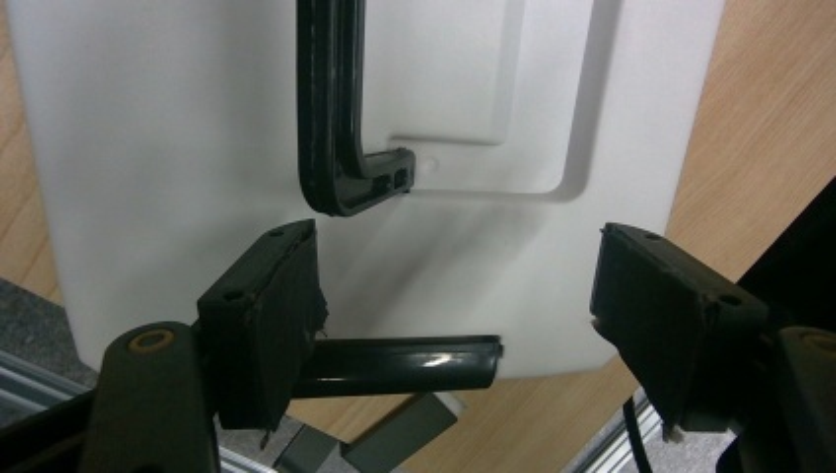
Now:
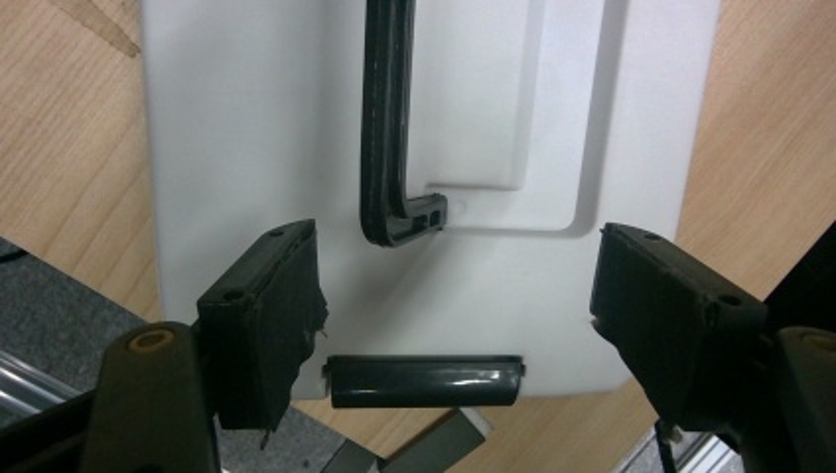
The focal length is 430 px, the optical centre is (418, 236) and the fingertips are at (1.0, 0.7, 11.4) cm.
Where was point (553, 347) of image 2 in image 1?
[533, 325]
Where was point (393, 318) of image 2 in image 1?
[355, 296]
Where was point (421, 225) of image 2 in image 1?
[384, 188]
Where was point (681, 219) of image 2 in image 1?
[678, 185]
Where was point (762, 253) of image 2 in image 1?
[753, 217]
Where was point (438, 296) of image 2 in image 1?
[407, 271]
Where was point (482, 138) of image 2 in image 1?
[457, 80]
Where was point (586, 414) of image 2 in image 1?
[564, 389]
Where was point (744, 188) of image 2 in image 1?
[742, 146]
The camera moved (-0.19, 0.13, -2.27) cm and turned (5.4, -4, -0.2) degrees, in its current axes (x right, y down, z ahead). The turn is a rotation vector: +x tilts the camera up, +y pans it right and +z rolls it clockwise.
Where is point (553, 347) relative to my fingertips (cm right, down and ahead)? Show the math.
Match in image 1: (533, 325)
Lens distortion: small
Corrected for the turn = (533, 325) rotated by (-5.4, 4, 0.2) degrees = (569, 371)
Disparity in y = 371 - 347 = 24 px
Pixels from centre = 371 - 236 = 135 px
Depth = (focal length * move down - pixels from centre * move ahead) / disparity = (430 * 0.13 - 135 * (-2.27)) / 24 = (55.9 - (-306.45)) / 24 = 362.35 / 24 = 15.1 cm
Right of the camera = (x - centre x) * depth / focal length = (553 - 418) * 15.1 / 430 = 4.7 cm
Down from the camera = (y - centre y) * depth / focal length = (347 - 236) * 15.1 / 430 = 3.9 cm
From the fingertips = (right, down, depth) - fingertips = (4.7, 3.9, 15.1) - (1.0, 0.7, 11.4) = (3.7, 3.2, 3.7) cm
Is that point where the fingertips would close? no
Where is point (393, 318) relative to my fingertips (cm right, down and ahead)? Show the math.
Match in image 1: (355, 296)
Lens distortion: small
Corrected for the turn = (355, 296) rotated by (-5.4, 4, 0.2) degrees = (384, 337)
Disparity in y = 337 - 318 = 19 px
Pixels from centre = 337 - 236 = 101 px
Depth = (focal length * move down - pixels from centre * move ahead) / disparity = (430 * 0.13 - 101 * (-2.27)) / 19 = (55.9 - (-229.27)) / 19 = 285.17 / 19 = 15.0 cm
Right of the camera = (x - centre x) * depth / focal length = (393 - 418) * 15.0 / 430 = -0.9 cm
Down from the camera = (y - centre y) * depth / focal length = (318 - 236) * 15.0 / 430 = 2.9 cm
From the fingertips = (right, down, depth) - fingertips = (-0.9, 2.9, 15.0) - (1.0, 0.7, 11.4) = (-1.9, 2.2, 3.6) cm
Is that point where the fingertips would close? no
